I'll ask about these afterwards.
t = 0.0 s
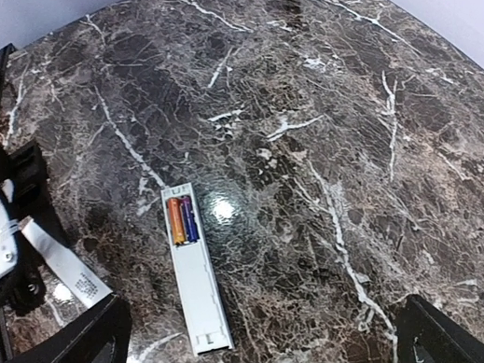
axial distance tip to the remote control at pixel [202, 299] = 92 mm
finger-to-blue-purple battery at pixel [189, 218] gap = 184 mm
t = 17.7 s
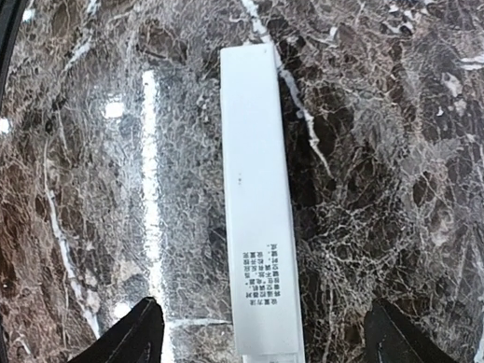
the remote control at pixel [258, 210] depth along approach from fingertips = 53 mm
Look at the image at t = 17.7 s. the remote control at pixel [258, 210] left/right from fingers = 3 mm to the left
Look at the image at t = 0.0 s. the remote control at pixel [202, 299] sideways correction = 48 mm to the left
